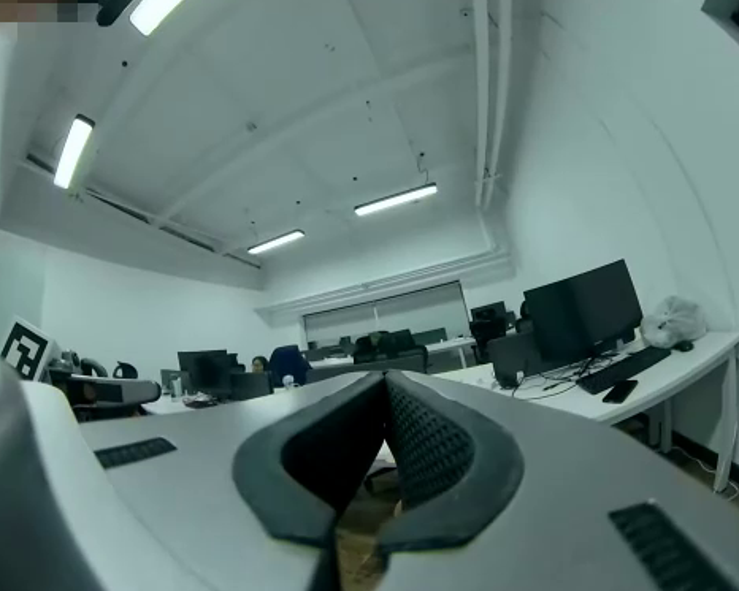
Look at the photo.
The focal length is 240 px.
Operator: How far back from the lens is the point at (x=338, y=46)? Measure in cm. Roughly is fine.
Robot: About 138 centimetres.
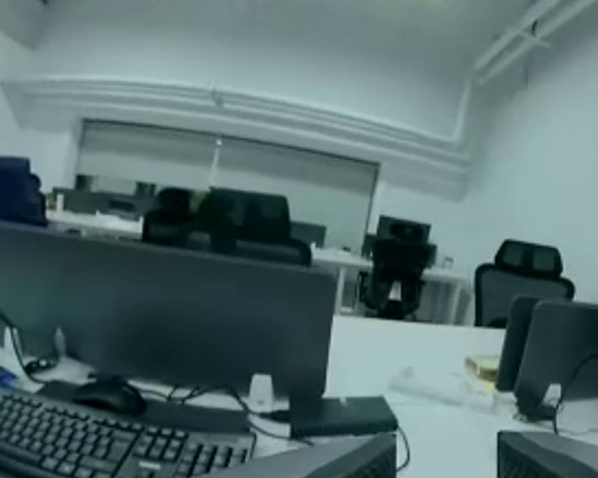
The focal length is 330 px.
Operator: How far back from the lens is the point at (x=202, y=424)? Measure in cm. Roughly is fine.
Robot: About 46 centimetres.
